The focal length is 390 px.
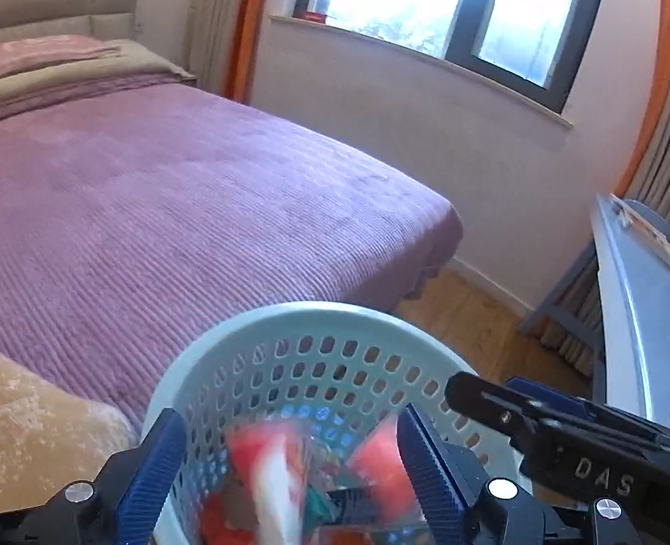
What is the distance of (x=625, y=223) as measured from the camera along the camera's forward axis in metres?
0.971

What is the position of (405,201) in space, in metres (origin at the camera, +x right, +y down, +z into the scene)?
(0.182, -0.183, 0.992)

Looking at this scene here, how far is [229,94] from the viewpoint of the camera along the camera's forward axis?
80.67 inches

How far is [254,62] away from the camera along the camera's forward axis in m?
1.991

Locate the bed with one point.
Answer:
(116, 225)

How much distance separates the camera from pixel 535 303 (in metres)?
1.638

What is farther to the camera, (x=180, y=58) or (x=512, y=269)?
(x=180, y=58)

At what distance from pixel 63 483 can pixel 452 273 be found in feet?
5.978

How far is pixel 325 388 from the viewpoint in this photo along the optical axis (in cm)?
35.3

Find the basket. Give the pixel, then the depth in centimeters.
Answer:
[192, 365], 22.6 centimeters

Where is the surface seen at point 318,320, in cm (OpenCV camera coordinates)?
(-1.3, 3.8, 30.8)

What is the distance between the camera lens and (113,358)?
15.41 inches

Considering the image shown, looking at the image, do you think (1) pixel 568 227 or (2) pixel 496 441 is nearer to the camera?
(2) pixel 496 441

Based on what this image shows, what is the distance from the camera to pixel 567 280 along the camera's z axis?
4.693ft

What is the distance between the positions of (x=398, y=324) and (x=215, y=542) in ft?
0.812

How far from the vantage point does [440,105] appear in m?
1.581

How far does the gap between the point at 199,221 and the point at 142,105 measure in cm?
84.6

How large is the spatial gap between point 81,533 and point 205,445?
225 mm

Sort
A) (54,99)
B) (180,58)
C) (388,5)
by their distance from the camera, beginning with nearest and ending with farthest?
1. (54,99)
2. (388,5)
3. (180,58)
